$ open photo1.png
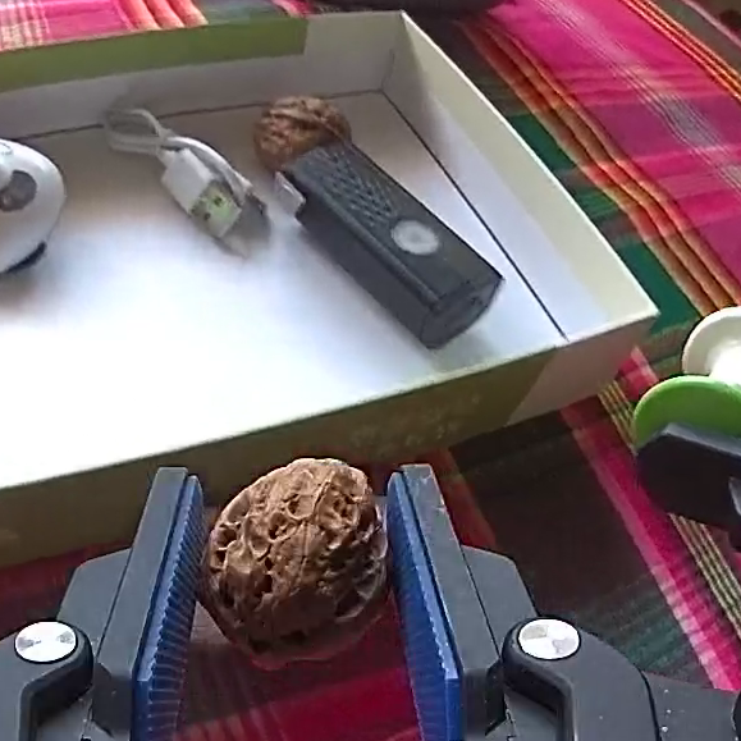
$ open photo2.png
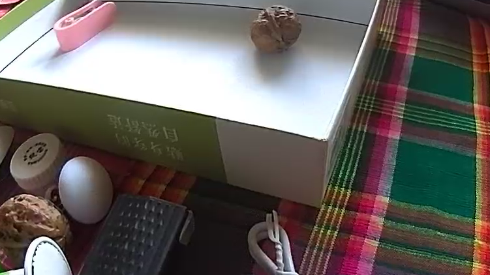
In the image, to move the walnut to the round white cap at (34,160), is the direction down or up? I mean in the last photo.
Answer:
Down
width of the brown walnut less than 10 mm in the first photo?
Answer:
Nope
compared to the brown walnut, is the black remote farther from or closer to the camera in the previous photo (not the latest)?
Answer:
Farther
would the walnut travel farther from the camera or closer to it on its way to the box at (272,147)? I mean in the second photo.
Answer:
Closer
